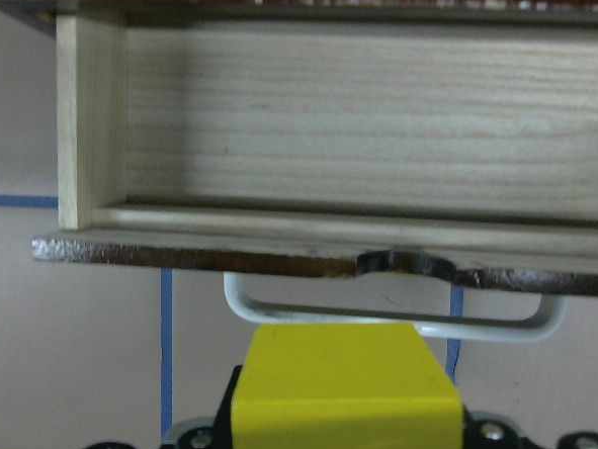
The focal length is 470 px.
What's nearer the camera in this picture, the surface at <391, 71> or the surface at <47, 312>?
surface at <391, 71>
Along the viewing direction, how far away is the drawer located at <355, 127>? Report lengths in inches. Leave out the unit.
10.0
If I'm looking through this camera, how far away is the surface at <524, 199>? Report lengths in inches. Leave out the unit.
9.8
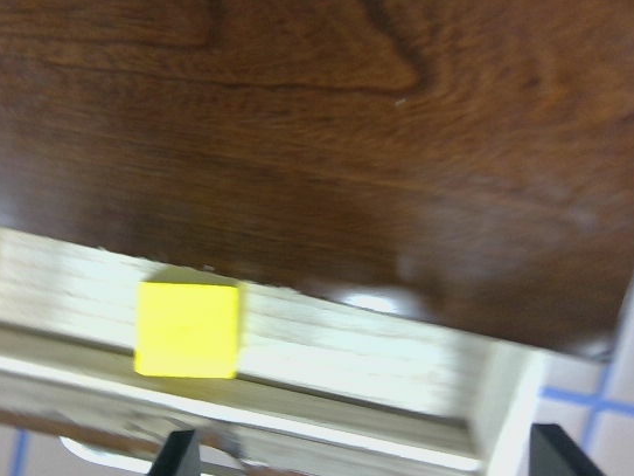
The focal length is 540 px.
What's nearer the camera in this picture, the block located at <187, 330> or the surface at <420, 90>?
surface at <420, 90>
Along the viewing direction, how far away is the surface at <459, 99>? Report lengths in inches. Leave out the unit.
9.0
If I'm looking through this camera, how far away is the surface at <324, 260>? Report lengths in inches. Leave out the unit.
9.2
